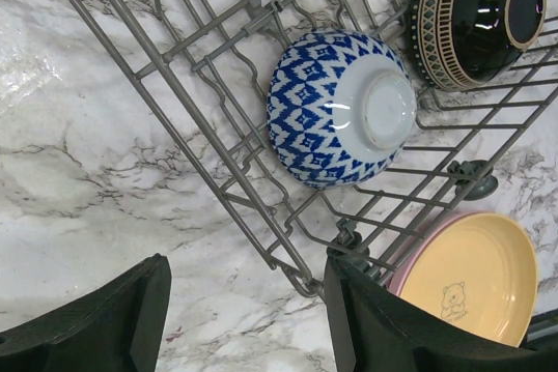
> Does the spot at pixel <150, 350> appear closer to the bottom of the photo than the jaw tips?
yes
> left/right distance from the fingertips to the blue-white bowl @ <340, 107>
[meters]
0.053 meters to the right
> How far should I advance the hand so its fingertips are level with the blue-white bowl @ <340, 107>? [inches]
5.1 inches
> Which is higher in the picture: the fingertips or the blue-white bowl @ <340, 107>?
the blue-white bowl @ <340, 107>
